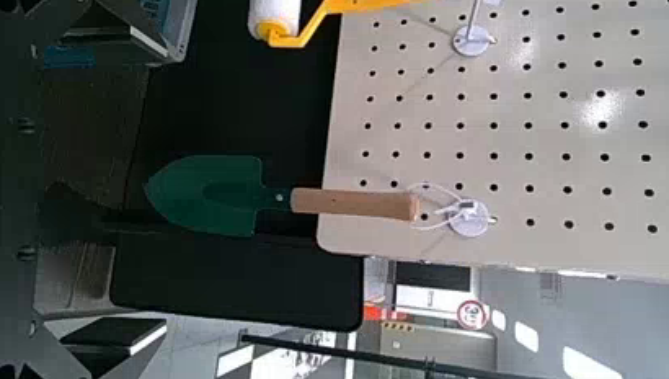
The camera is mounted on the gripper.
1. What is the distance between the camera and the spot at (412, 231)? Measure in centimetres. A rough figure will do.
I'd estimate 31 centimetres.
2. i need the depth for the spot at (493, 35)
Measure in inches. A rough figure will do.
About 13 inches.
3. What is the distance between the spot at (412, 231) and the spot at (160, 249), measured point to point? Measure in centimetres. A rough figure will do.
About 29 centimetres apart.
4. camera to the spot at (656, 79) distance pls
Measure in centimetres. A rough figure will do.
About 29 centimetres.
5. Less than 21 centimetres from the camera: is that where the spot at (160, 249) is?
no
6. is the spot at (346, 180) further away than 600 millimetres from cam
no
